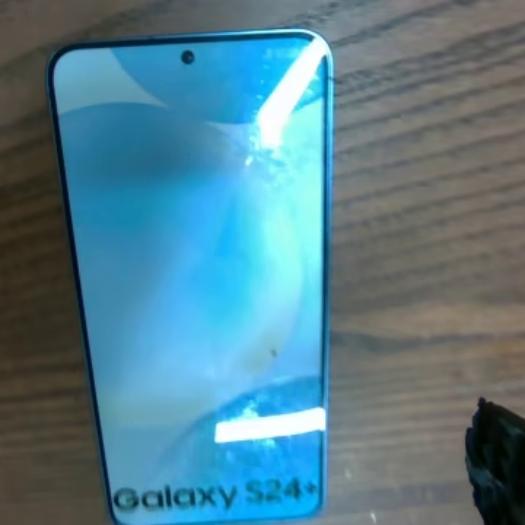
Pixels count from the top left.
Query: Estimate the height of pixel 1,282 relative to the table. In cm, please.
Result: About 0.0cm.
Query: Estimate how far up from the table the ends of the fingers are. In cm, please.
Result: About 6.0cm.
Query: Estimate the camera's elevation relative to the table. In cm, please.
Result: About 14.2cm.
